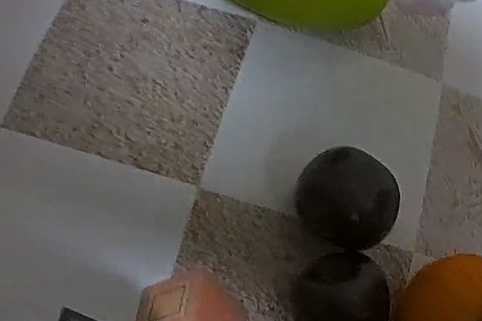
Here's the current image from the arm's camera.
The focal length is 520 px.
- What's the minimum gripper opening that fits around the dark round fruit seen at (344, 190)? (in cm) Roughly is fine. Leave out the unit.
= 3
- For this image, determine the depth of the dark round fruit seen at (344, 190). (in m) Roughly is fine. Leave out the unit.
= 0.13
